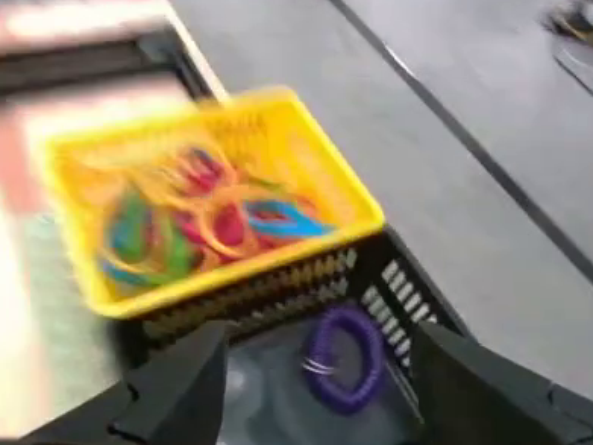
Q: aim check on the yellow basket @ 228,228, tolerance 1 inch
A) No
B) Yes
A: A
Q: aim check on the black basket @ 395,290, tolerance 1 inch
A) Yes
B) No
A: B
Q: In the approach direction, what's the distance between the fingertips and the black basket @ 395,290?
A) 12 inches
B) 1 inch
C) 6 inches
D) 3 inches
A: C
Q: Is the yellow basket @ 228,228 beyond where the jaws end up after a 2 inches advance along their pointing direction?
A) Yes
B) No
A: A
